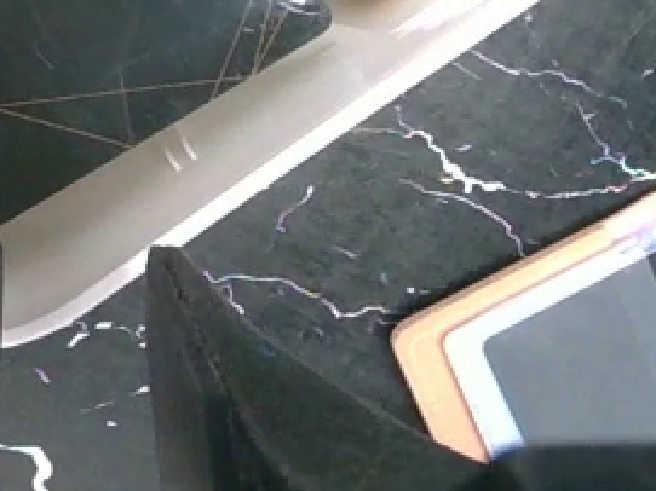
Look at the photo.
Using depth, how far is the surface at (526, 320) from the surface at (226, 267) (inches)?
2.9
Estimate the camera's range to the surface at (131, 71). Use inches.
6.2
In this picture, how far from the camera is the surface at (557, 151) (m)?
0.267
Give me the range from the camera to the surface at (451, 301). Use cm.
26.8
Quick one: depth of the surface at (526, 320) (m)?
0.272
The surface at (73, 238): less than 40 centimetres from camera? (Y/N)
Y.
